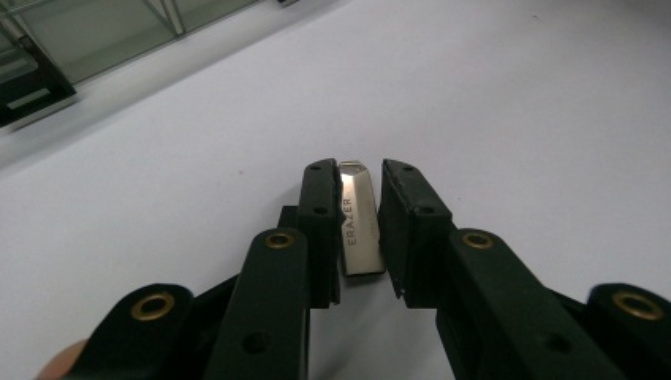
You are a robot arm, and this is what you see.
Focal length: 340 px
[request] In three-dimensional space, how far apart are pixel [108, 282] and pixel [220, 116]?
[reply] 0.067 m
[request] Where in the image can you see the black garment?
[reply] Not visible
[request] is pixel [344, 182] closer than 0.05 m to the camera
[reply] No
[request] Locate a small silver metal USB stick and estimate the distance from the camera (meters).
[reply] [360, 230], 0.095 m
